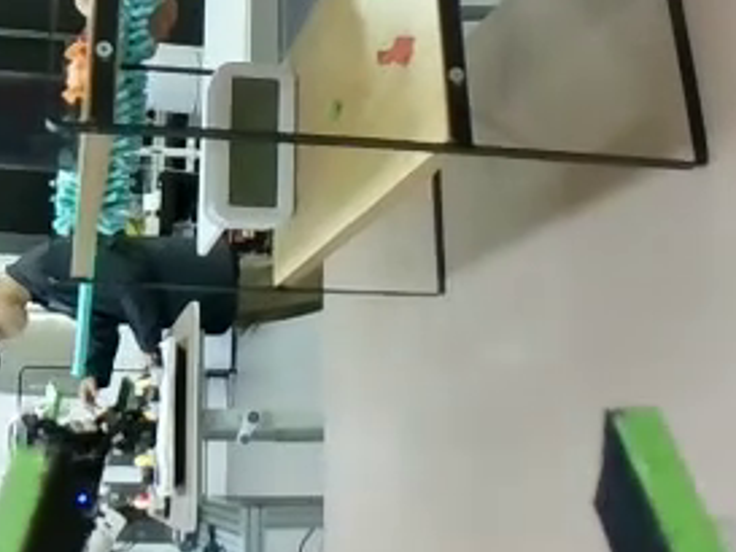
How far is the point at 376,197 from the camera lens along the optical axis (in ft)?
1.969

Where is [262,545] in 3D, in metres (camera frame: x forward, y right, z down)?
(2.901, -0.298, 0.820)

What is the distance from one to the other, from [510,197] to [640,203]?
0.210 m

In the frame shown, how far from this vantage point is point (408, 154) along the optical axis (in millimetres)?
555

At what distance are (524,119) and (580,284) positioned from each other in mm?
169

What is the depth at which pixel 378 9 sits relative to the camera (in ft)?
1.950

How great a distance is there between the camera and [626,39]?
640mm

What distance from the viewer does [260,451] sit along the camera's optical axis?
311.4cm

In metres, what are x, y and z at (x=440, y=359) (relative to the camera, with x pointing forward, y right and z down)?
(0.967, 0.073, 0.083)

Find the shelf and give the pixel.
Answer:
(381,135)

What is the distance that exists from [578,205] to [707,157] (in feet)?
0.529

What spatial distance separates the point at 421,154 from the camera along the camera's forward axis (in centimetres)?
53.6

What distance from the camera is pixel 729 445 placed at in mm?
518

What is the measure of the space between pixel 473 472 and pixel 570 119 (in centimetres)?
32.6

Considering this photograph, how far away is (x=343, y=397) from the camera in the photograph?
1297 mm
